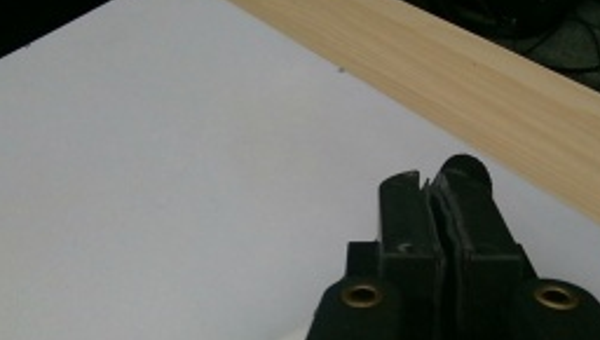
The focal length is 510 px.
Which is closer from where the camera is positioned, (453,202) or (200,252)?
(453,202)

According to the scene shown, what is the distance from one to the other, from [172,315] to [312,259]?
6.4 cm

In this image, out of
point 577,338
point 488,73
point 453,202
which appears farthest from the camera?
point 488,73

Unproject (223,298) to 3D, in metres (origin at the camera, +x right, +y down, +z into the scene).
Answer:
(-0.032, 0.055, 0.225)

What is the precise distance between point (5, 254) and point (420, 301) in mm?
255

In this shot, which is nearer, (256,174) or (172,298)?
(172,298)

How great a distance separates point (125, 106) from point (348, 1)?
18.1 centimetres

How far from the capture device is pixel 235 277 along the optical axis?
0.756 ft

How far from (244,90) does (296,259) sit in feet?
0.413

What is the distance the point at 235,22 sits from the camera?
1.198ft

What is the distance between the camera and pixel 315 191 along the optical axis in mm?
255

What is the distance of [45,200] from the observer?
11.48 inches

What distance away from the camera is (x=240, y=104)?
1.014 ft

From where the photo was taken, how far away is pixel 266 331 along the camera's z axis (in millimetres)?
210

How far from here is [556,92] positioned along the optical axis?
29.0 cm

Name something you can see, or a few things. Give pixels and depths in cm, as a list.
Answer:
- white cover (116, 188): 28.5 cm

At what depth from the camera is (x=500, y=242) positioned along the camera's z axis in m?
0.075

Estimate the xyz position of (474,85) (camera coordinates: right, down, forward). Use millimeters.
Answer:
(110, -53, 308)
